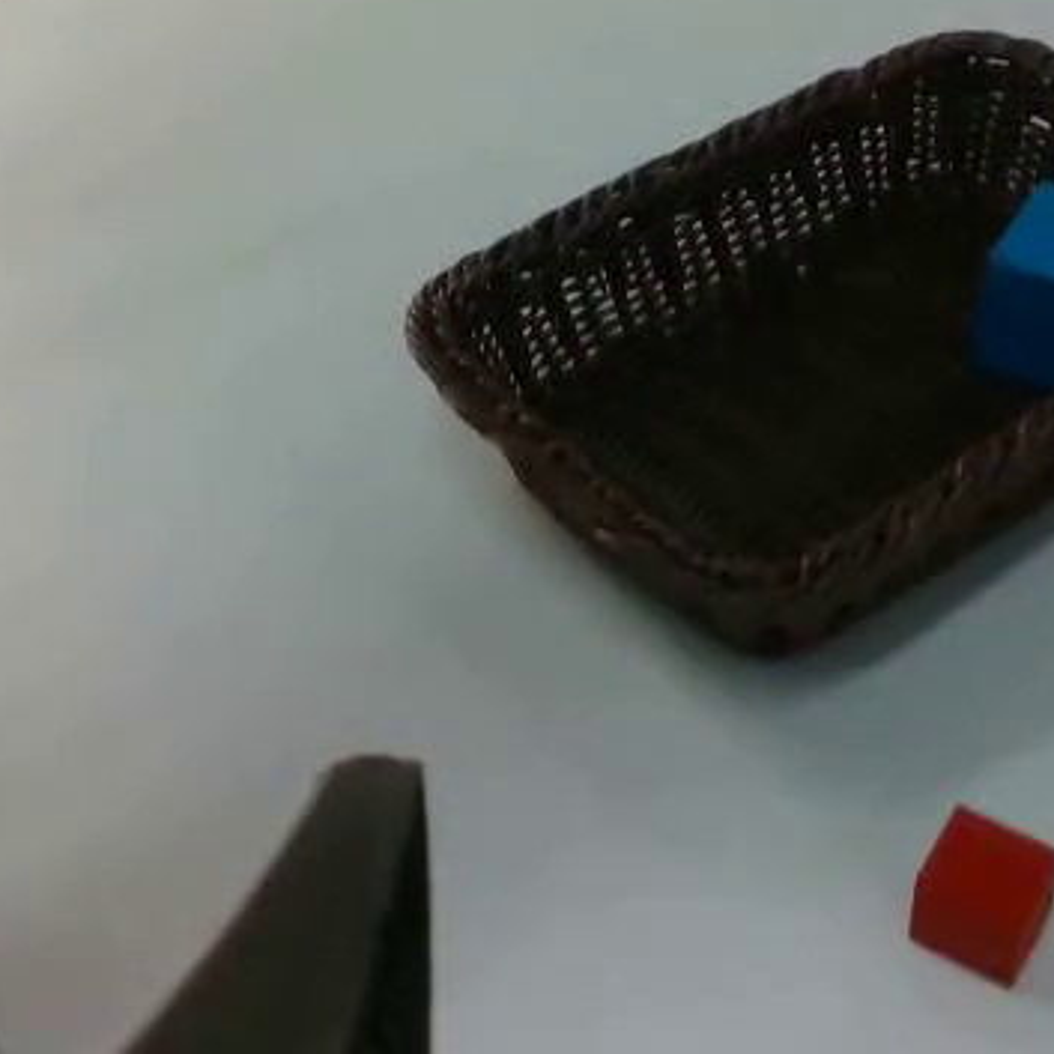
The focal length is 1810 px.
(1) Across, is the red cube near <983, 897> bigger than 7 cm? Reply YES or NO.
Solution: NO
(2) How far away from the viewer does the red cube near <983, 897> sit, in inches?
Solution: Around 18.2 in
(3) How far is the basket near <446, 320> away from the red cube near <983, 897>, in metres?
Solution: Around 0.254 m
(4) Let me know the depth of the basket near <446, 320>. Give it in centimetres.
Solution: Around 60.9 cm
